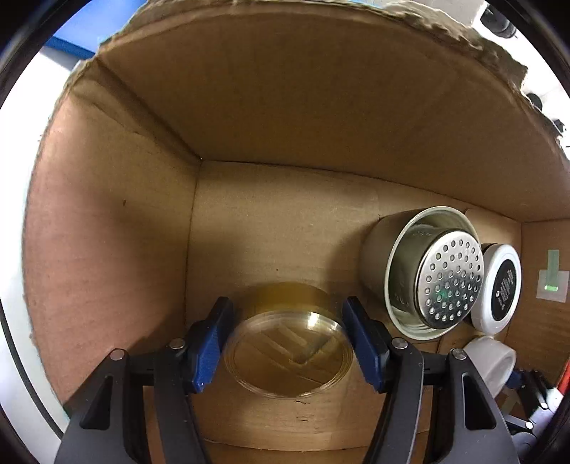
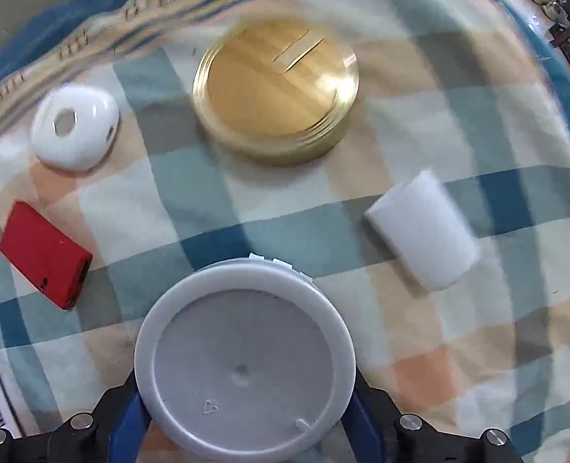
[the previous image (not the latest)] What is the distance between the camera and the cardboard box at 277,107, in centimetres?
From the lens, the cardboard box at 277,107 is about 7.0 cm away.

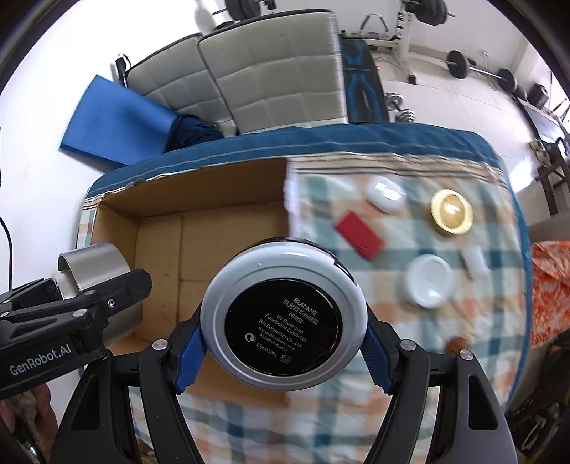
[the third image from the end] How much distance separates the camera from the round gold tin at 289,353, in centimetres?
The z-distance from the camera to the round gold tin at 289,353 is 9.1 cm.

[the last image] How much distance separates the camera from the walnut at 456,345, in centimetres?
The walnut at 456,345 is at a depth of 20.3 cm.

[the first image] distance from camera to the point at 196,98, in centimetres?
Measured from the camera, the point at 196,98 is 6.3 cm away.

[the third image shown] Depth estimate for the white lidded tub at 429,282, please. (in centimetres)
From the lens, the white lidded tub at 429,282 is about 21.9 cm away.

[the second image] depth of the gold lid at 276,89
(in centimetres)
Along the camera's viewing axis, the gold lid at 276,89 is 11.3 cm out.

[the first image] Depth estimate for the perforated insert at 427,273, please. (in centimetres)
The perforated insert at 427,273 has a depth from the camera of 7.3 cm.

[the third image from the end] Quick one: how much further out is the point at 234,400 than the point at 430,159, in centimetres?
The depth of the point at 234,400 exceeds that of the point at 430,159 by 3.6 cm.

